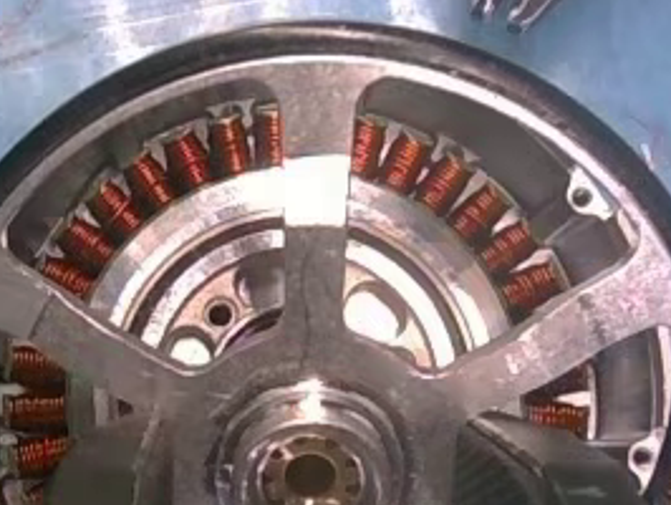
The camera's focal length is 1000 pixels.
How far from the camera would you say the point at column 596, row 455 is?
about 8.7 cm
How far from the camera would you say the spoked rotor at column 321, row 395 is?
about 10.8 cm
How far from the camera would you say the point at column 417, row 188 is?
about 13.9 cm
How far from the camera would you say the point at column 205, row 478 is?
about 10.8 cm
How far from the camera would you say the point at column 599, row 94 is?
about 15.7 cm
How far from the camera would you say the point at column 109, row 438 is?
about 9.4 cm
